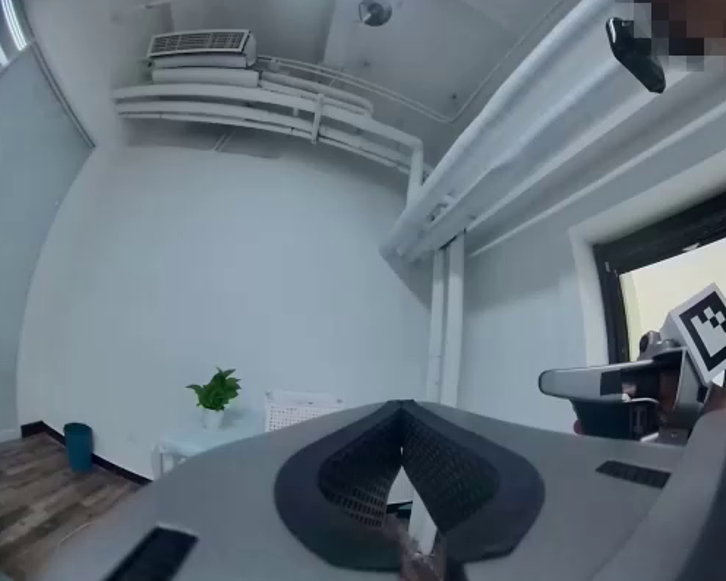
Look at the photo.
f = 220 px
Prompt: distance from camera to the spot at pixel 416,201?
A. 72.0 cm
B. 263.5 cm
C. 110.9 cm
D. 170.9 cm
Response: C

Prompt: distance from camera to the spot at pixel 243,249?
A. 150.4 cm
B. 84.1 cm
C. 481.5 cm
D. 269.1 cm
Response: A

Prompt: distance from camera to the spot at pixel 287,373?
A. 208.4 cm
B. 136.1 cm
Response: B

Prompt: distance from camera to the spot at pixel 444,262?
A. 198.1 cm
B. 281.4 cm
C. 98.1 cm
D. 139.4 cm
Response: D

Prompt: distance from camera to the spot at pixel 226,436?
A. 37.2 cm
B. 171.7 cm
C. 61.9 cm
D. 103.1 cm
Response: D

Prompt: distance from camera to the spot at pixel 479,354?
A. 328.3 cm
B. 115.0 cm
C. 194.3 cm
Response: B

